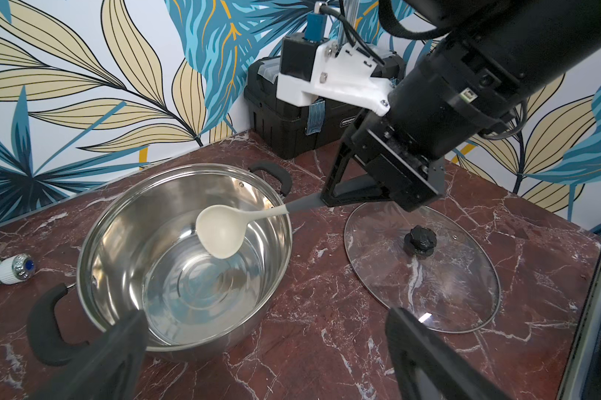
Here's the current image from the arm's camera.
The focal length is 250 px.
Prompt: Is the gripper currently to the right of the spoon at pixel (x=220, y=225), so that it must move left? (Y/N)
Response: Y

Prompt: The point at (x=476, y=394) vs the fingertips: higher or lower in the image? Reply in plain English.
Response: The point at (x=476, y=394) is lower in the image.

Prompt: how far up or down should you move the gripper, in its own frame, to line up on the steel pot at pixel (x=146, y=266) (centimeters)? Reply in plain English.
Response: The up/down offset of the steel pot at pixel (x=146, y=266) from the tool axis, in gripper coordinates, is 21.2 cm down.

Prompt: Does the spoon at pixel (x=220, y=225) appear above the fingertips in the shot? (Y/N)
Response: Y.

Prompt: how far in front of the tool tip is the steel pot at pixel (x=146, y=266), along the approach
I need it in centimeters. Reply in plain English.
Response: To be level with the steel pot at pixel (x=146, y=266), the gripper must still advance 23.3 cm.

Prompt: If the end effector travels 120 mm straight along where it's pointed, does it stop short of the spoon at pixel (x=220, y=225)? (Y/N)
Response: Y

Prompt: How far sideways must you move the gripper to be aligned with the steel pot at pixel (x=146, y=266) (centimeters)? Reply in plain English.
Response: I need to move sideways to line up with the steel pot at pixel (x=146, y=266), and the move is 19.1 cm to the left.

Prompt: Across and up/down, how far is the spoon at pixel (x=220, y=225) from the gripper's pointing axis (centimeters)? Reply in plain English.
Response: Aligning the claw with the spoon at pixel (x=220, y=225) in the tool frame takes 6.8 cm to the left and 14.2 cm down.

